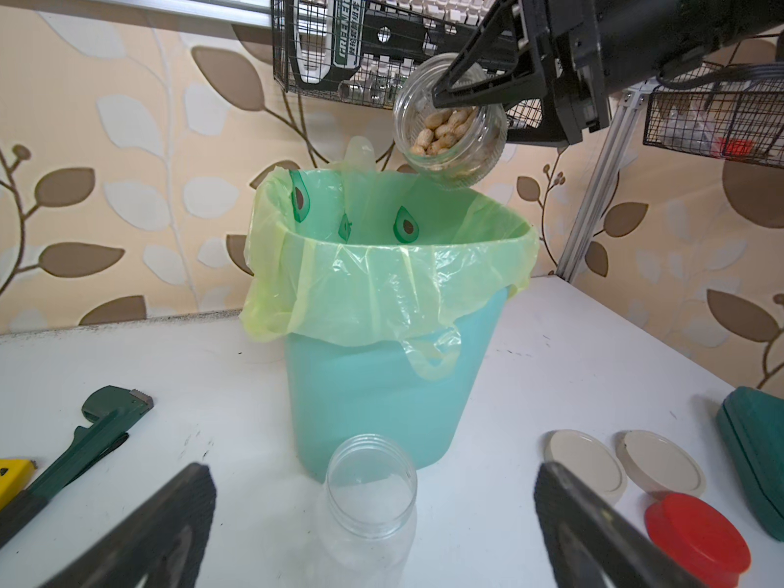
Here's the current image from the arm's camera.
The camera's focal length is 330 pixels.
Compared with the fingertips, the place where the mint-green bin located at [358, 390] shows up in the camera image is higher.
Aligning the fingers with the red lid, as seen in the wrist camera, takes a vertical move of 0.234 metres down.
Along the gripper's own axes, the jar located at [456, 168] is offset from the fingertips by 0.073 metres to the right, 0.050 metres up and 0.245 metres forward.
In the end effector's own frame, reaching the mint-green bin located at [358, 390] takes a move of 0.013 metres to the left, 0.095 metres down and 0.138 metres forward.
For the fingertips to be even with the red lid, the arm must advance 0.117 metres.
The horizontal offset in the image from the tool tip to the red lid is 0.294 metres to the right.
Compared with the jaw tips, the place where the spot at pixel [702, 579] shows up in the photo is lower.
